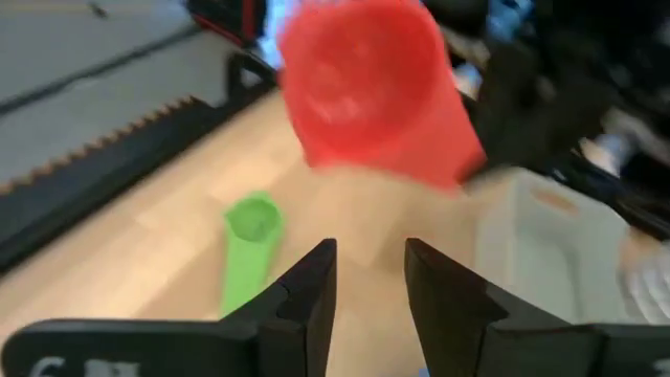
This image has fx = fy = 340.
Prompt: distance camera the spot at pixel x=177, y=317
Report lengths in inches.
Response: roughly 11.0 inches

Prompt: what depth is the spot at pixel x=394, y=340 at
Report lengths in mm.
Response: roughly 313 millimetres

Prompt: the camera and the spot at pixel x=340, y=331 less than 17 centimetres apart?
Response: no

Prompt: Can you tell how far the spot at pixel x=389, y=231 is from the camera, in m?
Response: roughly 0.389 metres

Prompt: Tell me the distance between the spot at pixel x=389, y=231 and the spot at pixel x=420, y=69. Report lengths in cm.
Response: roughly 27.3 centimetres

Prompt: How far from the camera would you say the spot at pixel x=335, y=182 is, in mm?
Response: roughly 414 millimetres

